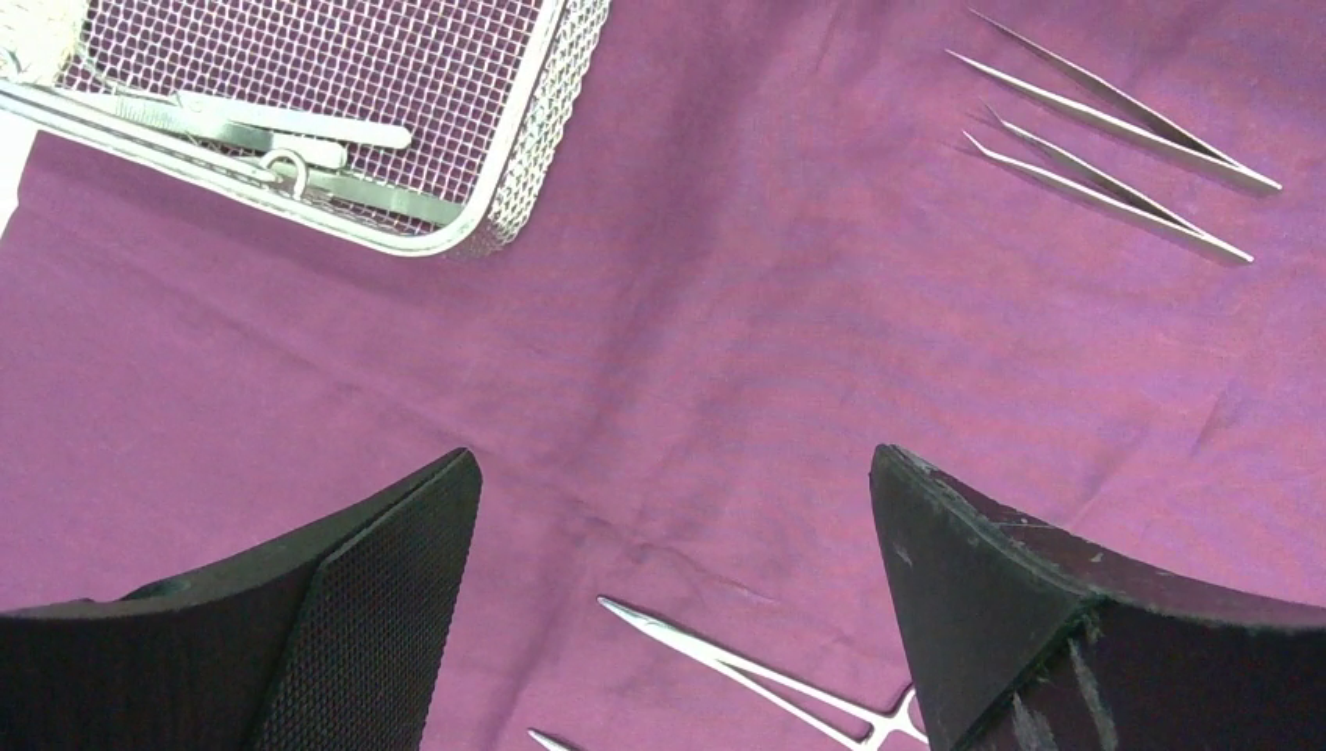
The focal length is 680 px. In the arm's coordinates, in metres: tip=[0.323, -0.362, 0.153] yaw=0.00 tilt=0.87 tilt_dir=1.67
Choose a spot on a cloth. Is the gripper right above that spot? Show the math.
Cloth: at (788, 290)
Going straight down, the gripper lands at: (711, 422)
Error right in the image ≈ 0.031 m
Error up in the image ≈ 0.054 m
Image right, in the arm's axes = (cos(yaw), sin(yaw)) = (cos(0.00), sin(0.00)) = (1.000, 0.000)
Image up, in the arm's axes = (-sin(yaw), cos(yaw)) = (0.000, 1.000)
Move = error right × image right + error up × image up = 0.031 × (1.000, 0.000) + 0.054 × (0.000, 1.000) = (0.031, 0.054) m
Goal = tip + move = (0.323, -0.362) + (0.031, 0.054) = (0.354, -0.308) m
Distance to move = √(0.031² + 0.054²) = 0.062 m
Lined up (within 0.02 m)? 0.062 ≥ 0.02, so no
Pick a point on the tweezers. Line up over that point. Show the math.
Tweezers: at (1167, 140)
Going straight down, the gripper lands at: (711, 422)
Error right in the image ≈ 0.172 m
Error up in the image ≈ 0.109 m
Image right, in the arm's axes = (cos(yaw), sin(yaw)) = (cos(0.00), sin(0.00)) = (1.000, 0.000)
Image up, in the arm's axes = (-sin(yaw), cos(yaw)) = (0.000, 1.000)
Move = error right × image right + error up × image up = 0.172 × (1.000, 0.000) + 0.109 × (0.000, 1.000) = (0.172, 0.109) m
Goal = tip + move = (0.323, -0.362) + (0.172, 0.109) = (0.495, -0.253) m
Distance to move = √(0.172² + 0.109²) = 0.204 m
Already lined up (within 0.02 m)? 0.204 ≥ 0.02, so no
